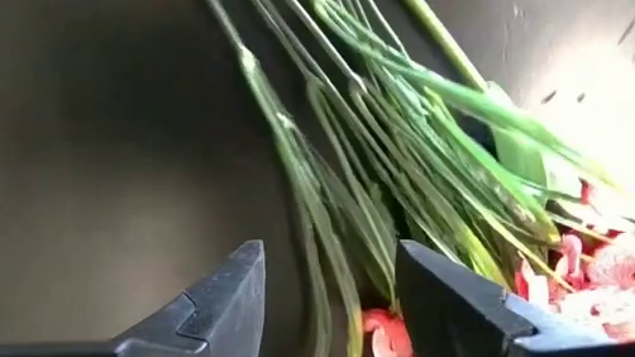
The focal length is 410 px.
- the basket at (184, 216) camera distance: basket not found
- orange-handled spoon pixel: can't see any orange-handled spoon
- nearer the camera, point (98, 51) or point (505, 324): point (505, 324)
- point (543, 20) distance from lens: 16.6 cm
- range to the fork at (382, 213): fork not found
